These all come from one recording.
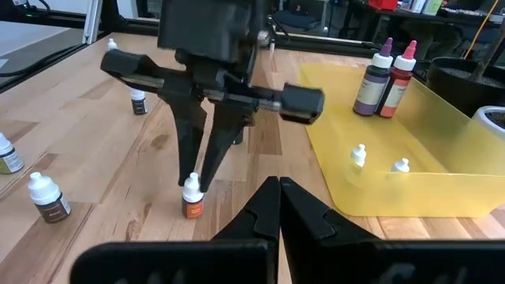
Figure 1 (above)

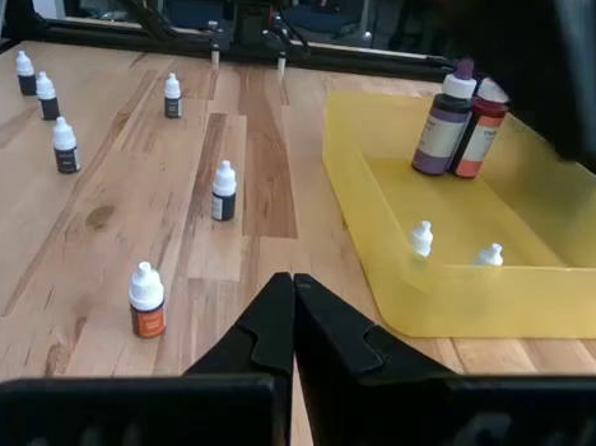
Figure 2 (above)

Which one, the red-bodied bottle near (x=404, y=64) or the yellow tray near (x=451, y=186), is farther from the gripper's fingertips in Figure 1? The red-bodied bottle.
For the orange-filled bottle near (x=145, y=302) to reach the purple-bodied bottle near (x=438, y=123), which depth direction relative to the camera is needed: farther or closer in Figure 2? Farther.
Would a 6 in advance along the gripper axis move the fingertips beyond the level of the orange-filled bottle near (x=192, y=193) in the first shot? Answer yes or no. Yes.
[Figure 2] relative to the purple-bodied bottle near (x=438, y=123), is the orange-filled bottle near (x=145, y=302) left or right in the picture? Left.
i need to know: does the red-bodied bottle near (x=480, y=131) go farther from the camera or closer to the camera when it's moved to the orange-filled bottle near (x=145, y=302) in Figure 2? Closer.
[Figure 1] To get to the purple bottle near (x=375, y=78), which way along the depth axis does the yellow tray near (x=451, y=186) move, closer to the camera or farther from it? Farther.
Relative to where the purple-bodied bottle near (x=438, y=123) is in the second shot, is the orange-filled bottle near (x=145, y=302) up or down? Down.
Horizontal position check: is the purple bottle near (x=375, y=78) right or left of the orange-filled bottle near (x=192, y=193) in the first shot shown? Right.
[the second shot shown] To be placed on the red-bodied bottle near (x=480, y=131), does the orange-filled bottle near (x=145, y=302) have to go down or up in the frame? Up.
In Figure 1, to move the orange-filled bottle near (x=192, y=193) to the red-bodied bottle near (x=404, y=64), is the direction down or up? Up.
